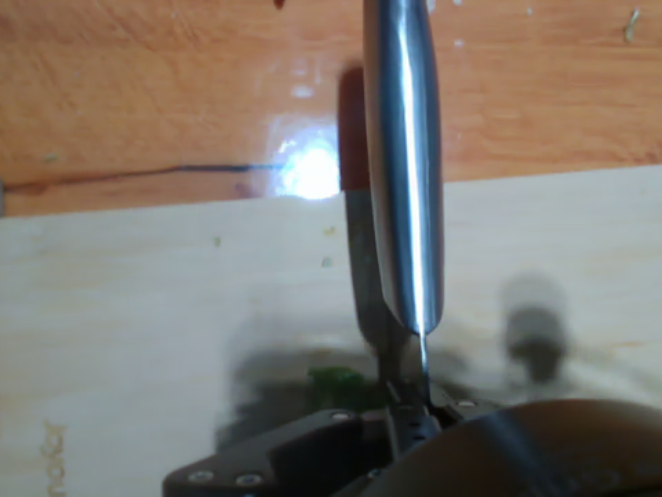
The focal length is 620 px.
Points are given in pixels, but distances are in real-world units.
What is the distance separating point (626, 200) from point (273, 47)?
16.9cm

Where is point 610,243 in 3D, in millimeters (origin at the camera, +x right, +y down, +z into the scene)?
(119, -2, 273)

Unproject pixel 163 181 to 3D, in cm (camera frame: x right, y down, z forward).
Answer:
(-7.6, -3.0, 28.0)

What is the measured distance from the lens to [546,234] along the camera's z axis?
27.2cm

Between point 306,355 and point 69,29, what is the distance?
0.596ft

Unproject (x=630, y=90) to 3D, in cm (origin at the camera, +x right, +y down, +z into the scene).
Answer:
(13.7, -7.2, 29.3)

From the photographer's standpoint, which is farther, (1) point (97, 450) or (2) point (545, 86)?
(2) point (545, 86)

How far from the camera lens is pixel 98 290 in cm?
26.0

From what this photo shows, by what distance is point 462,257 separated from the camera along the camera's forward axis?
269 millimetres

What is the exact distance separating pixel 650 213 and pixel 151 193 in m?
0.219

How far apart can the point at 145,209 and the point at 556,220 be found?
176mm

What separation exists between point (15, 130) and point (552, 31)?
24.9 cm

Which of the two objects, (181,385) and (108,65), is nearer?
(181,385)

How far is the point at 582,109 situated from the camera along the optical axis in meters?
0.291

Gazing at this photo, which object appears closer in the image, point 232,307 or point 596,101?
point 232,307

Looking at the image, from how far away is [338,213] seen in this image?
10.52 inches

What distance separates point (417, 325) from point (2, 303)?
0.182 m

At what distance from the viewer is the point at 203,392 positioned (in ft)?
0.856

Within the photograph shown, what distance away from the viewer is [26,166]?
278mm

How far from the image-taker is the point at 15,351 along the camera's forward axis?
25.9cm

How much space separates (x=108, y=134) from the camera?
28.0cm
